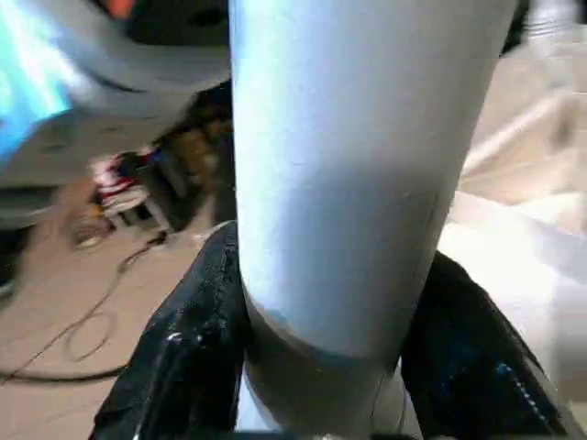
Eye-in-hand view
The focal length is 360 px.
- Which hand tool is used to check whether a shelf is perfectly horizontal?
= A spirit level
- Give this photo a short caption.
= Pale cylinder between gripper fingers
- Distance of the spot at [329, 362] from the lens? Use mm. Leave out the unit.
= 72
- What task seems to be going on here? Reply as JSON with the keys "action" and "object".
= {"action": "gripping or holding", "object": "pale cylindrical object"}
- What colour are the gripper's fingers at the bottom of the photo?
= Black
